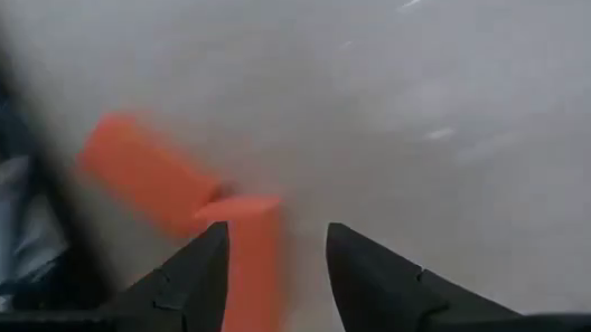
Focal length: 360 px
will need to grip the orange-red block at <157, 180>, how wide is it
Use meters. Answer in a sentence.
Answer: Measured across, the orange-red block at <157, 180> comes to 0.031 m.
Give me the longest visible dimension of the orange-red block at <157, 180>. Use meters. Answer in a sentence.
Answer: The longest measurement of the orange-red block at <157, 180> is around 0.060 m.
